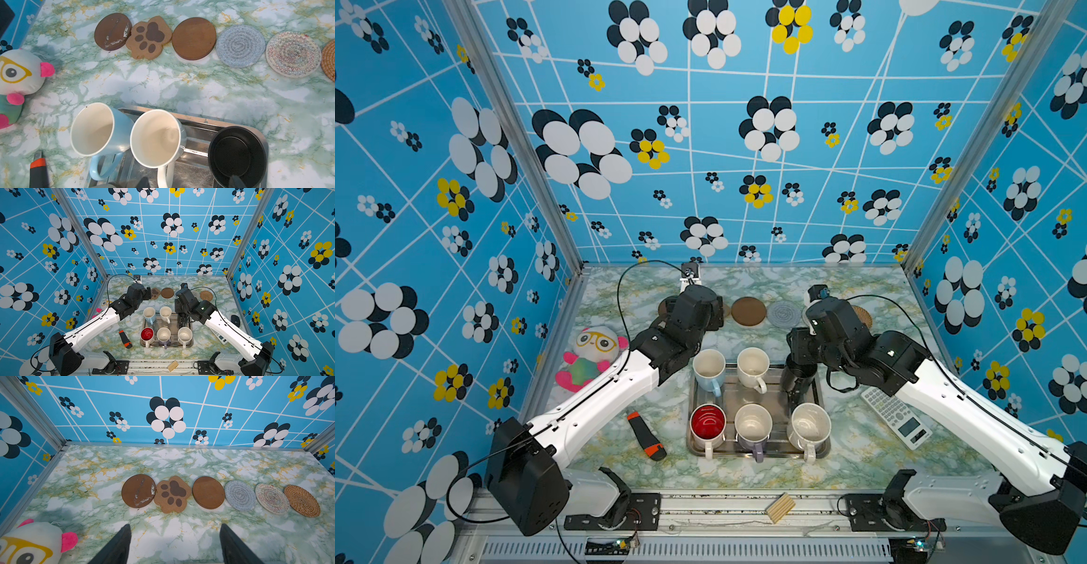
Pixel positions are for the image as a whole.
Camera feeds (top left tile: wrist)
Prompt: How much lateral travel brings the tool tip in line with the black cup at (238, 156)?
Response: Right 9.9 cm

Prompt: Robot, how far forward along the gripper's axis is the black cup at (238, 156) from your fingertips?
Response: 16.8 cm

